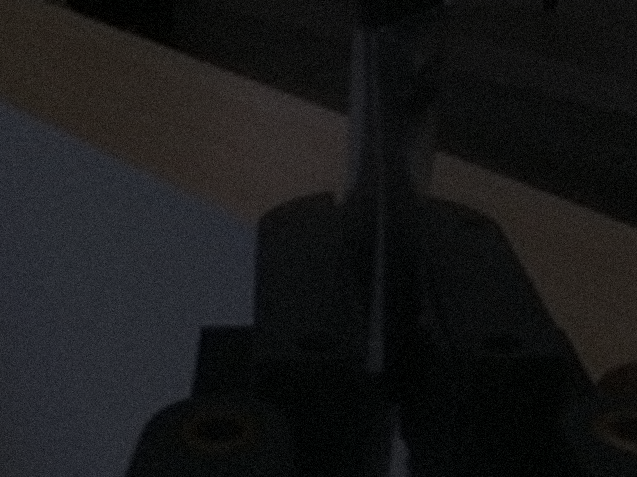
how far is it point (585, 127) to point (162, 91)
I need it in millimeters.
~1203 mm

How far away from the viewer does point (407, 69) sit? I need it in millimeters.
~82 mm

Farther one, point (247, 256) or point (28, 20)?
point (28, 20)

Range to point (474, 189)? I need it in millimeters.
~423 mm

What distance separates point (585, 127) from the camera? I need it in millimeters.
~1572 mm

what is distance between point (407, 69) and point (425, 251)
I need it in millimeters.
~16 mm

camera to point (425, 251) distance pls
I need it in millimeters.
~84 mm

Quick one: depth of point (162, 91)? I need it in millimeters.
~487 mm

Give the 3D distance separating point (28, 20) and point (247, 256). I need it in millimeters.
~261 mm

